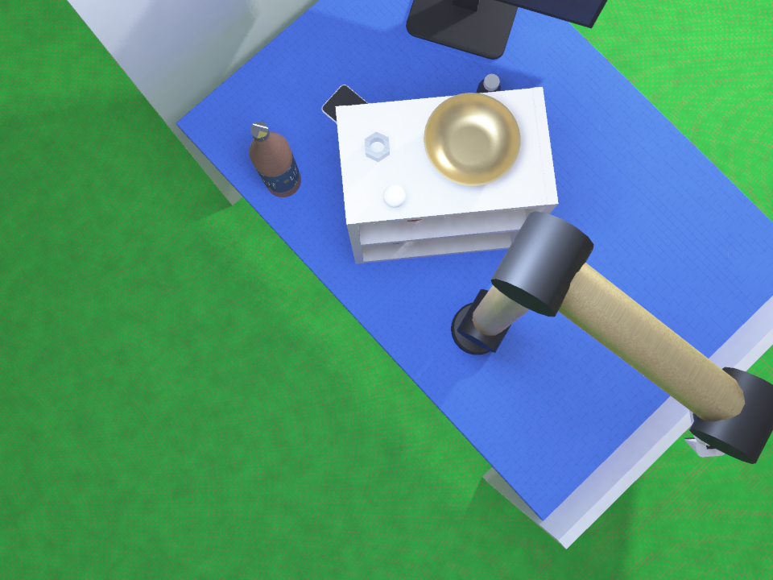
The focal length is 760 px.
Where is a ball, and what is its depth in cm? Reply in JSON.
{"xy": [394, 196], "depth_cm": 116.8}
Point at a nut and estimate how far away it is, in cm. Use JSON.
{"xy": [374, 139], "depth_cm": 120.4}
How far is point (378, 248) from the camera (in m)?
1.546
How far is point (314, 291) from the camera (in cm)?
245.6
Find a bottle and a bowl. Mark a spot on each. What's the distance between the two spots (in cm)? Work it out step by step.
Bottle: at (274, 161), depth ≈ 137.4 cm
Bowl: at (472, 139), depth ≈ 121.3 cm
Difference in the image plane ≈ 34.2 cm
Depth difference = 137.4 - 121.3 = 16.1 cm
Straight-line distance = sqrt(difference in the image plane^2 + depth difference^2) = sqrt(34.2^2 + 16.1^2) = 37.8 cm
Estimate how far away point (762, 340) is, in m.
1.373
